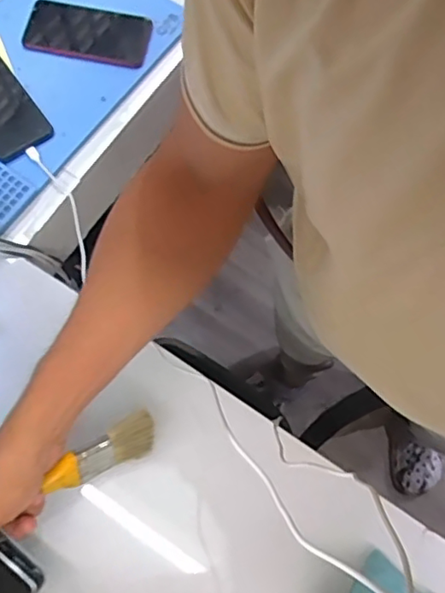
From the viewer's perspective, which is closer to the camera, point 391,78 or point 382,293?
point 391,78

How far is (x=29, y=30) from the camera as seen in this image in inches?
28.34

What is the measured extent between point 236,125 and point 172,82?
16.93 inches

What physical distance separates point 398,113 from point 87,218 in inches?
22.91

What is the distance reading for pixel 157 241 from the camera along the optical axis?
1.432 feet

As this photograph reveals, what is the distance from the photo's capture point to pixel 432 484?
1.28m

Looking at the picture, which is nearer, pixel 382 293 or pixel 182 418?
pixel 382 293

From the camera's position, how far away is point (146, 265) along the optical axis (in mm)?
441

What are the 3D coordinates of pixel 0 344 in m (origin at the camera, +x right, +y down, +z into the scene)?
(-0.244, 0.052, 0.628)

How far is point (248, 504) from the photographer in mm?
580

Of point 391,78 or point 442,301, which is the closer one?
point 391,78

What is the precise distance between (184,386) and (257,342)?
2.732 feet

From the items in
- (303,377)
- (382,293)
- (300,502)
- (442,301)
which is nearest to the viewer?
(442,301)

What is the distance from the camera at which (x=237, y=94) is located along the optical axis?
1.052 feet

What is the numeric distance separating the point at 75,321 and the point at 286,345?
0.58 metres

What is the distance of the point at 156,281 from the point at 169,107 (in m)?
0.39

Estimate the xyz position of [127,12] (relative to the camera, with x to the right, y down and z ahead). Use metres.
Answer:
(-0.123, -0.366, 0.736)

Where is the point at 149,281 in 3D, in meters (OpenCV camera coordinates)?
(-0.057, -0.011, 0.444)

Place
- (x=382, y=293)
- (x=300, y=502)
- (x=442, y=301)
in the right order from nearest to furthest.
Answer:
(x=442, y=301) → (x=382, y=293) → (x=300, y=502)

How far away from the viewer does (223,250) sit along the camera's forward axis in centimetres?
46.4

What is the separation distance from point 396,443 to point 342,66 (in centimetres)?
122.9

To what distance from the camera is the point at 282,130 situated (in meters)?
0.31

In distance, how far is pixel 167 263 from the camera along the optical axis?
0.44m
